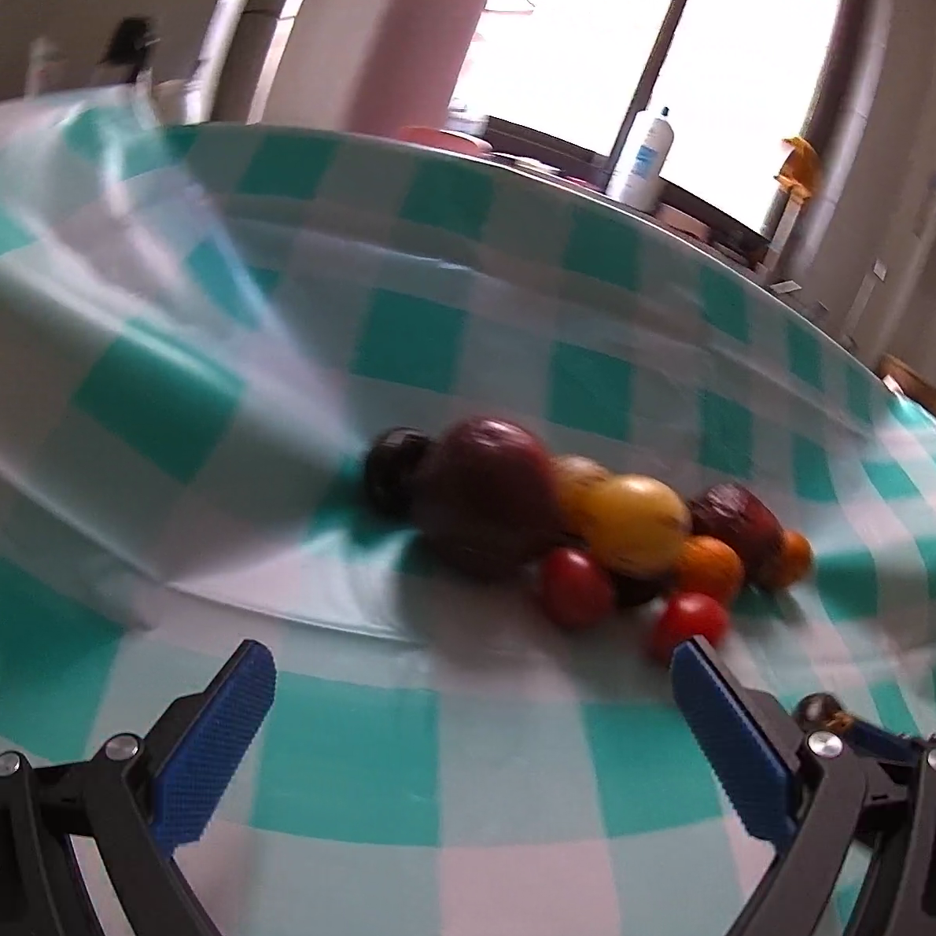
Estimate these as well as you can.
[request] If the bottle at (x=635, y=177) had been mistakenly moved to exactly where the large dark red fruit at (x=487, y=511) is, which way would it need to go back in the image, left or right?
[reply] right
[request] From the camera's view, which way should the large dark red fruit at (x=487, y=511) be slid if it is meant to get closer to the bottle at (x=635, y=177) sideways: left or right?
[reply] right
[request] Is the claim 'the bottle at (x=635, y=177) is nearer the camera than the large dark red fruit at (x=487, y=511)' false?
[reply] yes
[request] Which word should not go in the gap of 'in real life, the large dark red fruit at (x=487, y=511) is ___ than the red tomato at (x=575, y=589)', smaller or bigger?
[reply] smaller
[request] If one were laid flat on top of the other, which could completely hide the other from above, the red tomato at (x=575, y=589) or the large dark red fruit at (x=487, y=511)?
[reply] the large dark red fruit
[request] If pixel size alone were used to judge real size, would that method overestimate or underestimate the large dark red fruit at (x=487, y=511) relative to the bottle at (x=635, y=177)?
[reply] overestimate
